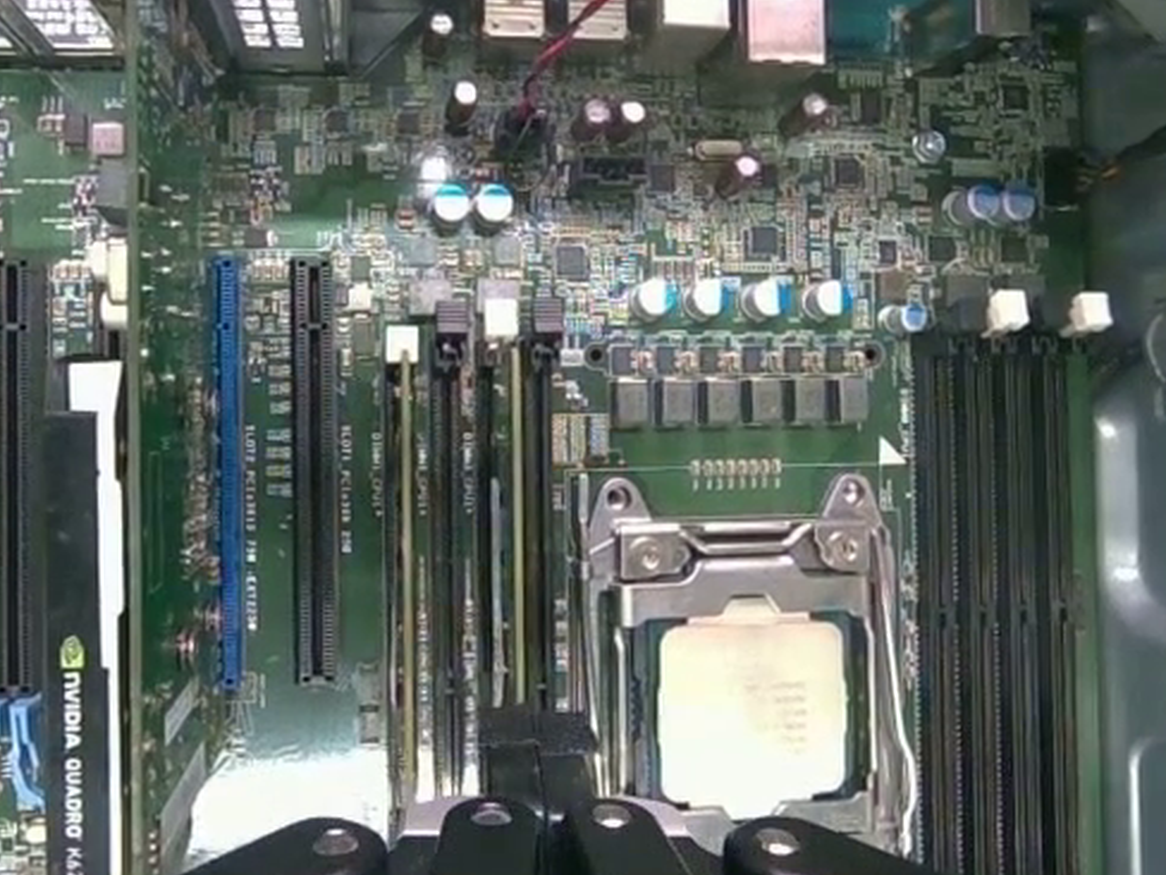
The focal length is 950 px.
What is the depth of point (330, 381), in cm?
20.6
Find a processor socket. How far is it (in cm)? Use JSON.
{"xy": [751, 701], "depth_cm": 20.9}
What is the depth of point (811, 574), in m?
0.213
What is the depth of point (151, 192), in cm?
14.2
